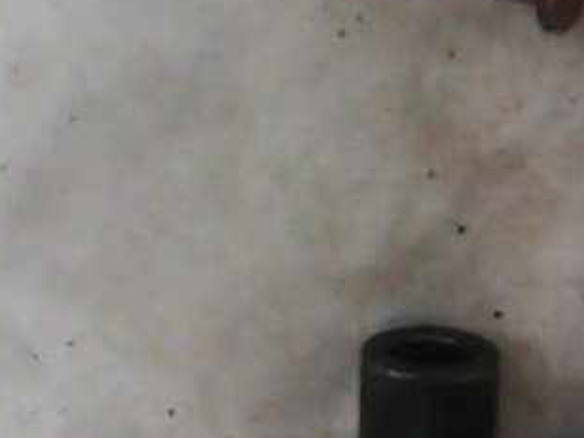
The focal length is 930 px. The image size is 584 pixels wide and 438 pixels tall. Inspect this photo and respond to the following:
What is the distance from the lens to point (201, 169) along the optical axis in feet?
0.39

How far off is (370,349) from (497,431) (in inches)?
0.93

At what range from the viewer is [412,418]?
110mm

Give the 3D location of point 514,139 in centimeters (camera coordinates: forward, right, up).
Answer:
(11.5, 2.8, 1.0)

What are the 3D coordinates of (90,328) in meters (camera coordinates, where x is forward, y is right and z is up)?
(0.126, -0.027, -0.015)

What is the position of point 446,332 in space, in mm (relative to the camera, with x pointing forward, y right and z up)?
(120, 20, -15)

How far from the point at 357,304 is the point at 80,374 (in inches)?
1.52

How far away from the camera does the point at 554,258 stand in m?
0.12

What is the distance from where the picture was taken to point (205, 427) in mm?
129

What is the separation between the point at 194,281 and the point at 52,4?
0.04m

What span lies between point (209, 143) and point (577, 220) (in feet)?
0.16

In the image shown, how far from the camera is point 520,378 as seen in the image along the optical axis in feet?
0.40

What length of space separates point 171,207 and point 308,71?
0.081ft

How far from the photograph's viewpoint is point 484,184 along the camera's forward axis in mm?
117

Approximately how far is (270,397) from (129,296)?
2.3 cm

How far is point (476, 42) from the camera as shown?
0.11 meters

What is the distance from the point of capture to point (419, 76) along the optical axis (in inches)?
4.49

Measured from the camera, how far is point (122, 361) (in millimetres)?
127
